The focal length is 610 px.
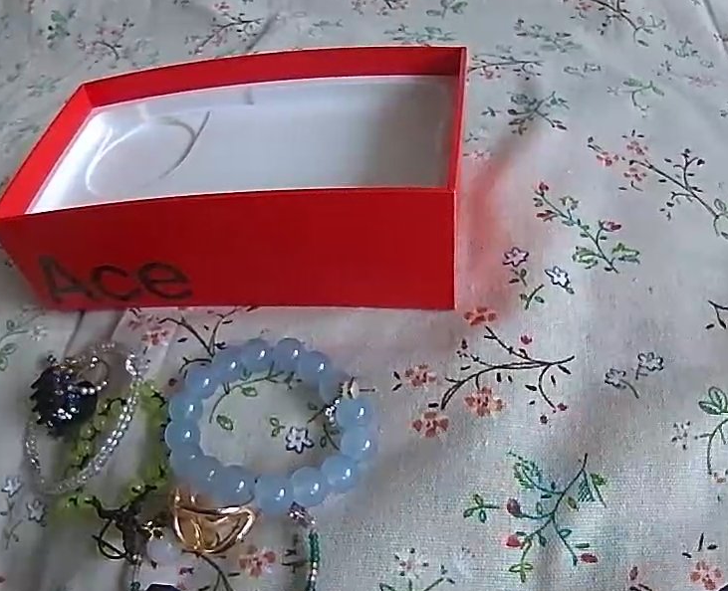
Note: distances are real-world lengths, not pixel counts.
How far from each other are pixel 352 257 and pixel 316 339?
3.4 centimetres

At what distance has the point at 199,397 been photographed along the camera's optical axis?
0.204m

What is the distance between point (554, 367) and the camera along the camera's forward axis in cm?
20.0

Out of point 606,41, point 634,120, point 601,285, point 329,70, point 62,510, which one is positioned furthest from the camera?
point 606,41

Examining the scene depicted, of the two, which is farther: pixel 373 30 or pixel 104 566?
pixel 373 30

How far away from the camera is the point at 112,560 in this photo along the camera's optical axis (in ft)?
0.557

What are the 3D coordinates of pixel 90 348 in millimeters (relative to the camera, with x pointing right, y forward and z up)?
(-114, 238, -18)

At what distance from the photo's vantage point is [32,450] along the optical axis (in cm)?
21.2

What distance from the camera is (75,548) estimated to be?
0.175 metres

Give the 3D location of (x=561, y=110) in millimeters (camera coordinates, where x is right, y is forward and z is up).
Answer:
(93, 283, 94)

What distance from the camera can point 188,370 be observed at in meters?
0.216

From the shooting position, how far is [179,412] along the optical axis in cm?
19.9

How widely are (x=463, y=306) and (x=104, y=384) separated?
0.139 meters

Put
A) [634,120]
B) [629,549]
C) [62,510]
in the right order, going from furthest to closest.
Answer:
[634,120] > [62,510] > [629,549]

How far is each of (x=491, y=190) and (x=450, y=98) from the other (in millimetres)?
45

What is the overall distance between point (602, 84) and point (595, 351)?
173 mm

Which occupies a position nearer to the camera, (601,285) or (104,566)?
(104,566)

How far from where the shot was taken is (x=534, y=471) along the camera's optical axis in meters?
0.177

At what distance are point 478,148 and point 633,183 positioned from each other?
72 mm

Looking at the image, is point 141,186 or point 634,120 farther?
point 634,120

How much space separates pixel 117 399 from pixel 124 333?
0.111ft

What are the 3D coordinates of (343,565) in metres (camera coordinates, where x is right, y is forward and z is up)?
(-0.007, 0.164, -0.077)

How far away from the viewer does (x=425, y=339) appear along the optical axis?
212mm
